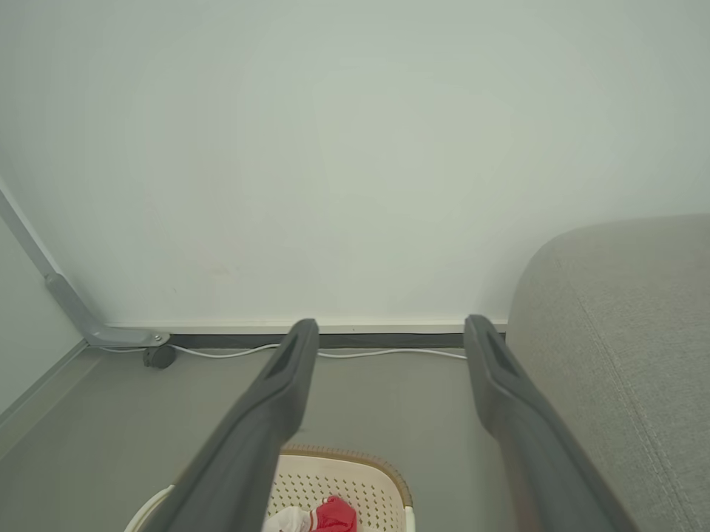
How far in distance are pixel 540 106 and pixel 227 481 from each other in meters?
0.591

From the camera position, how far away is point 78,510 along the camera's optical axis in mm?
591

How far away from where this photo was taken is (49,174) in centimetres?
73.4

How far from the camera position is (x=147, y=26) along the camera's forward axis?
560mm

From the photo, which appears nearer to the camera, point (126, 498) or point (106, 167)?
point (126, 498)

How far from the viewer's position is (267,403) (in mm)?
78

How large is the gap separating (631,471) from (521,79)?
488mm

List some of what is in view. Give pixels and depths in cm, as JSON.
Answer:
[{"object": "seat", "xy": [689, 354], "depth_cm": 22.8}]

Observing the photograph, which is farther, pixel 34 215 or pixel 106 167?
pixel 34 215

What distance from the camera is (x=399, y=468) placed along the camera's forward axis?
0.552m

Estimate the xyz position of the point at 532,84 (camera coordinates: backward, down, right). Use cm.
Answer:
(-49.6, -25.0, 24.3)

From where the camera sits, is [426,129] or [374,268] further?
[374,268]

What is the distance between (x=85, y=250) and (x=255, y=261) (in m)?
0.386

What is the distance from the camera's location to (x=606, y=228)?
0.422 meters

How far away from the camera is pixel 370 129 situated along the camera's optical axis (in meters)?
0.575

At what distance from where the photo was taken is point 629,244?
364 millimetres

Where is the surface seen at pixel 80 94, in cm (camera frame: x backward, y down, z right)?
(-63.8, -27.9, -44.8)

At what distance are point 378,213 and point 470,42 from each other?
282 mm
